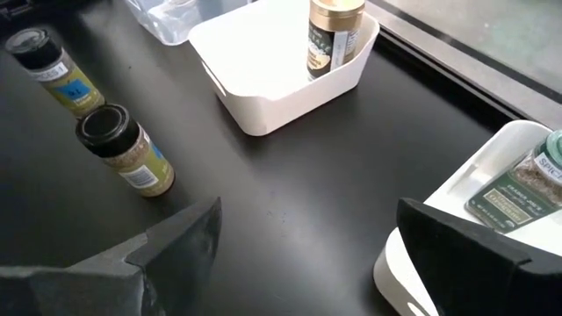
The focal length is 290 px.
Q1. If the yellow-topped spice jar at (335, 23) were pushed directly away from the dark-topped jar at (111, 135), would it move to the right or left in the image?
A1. right

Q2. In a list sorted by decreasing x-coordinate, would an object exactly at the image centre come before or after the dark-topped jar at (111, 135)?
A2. before

